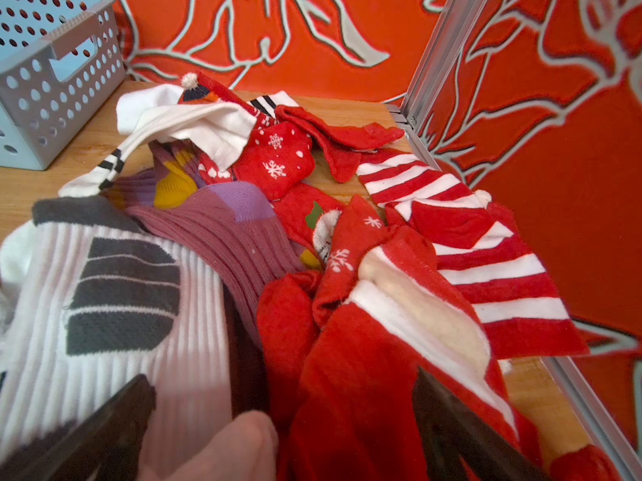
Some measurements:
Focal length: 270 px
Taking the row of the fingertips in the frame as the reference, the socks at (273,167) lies above it.
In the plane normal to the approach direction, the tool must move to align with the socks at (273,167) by 0.4 inches to the left and 1.3 inches up.
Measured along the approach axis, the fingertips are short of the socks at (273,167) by 6.6 inches.
